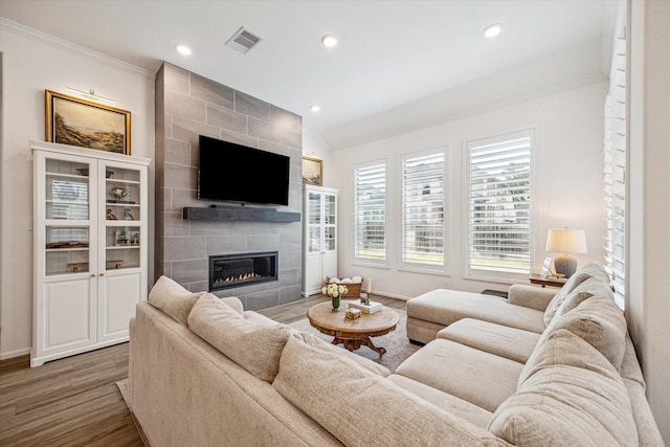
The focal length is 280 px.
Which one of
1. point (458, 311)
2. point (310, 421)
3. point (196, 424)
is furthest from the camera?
point (458, 311)

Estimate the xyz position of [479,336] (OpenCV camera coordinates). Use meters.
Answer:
(1.04, 0.81, 2.01)

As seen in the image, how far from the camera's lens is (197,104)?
3570 millimetres

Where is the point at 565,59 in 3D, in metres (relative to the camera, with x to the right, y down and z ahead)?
(2.51, -1.79, 3.04)

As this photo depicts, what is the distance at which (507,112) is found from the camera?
3748 mm

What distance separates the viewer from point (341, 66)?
335cm

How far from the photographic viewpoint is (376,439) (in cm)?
63

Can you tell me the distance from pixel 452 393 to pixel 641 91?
1579 mm

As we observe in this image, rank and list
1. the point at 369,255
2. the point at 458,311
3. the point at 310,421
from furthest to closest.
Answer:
the point at 369,255 > the point at 458,311 > the point at 310,421

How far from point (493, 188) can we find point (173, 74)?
4353 mm

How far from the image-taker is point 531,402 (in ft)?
2.31

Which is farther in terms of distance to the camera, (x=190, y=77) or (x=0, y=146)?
(x=190, y=77)

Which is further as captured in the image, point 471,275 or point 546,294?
point 471,275

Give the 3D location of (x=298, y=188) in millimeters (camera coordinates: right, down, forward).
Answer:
(-621, -594, 4801)

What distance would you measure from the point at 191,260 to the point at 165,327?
2.22m

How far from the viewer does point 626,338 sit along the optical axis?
1.25 m

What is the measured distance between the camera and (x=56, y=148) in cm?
262

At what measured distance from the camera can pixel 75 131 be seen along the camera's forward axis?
2.96 metres

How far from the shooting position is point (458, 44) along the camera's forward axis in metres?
2.90

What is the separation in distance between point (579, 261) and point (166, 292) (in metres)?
4.23

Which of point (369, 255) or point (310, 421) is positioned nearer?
point (310, 421)

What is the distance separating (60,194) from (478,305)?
4251mm

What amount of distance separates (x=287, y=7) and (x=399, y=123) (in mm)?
2696
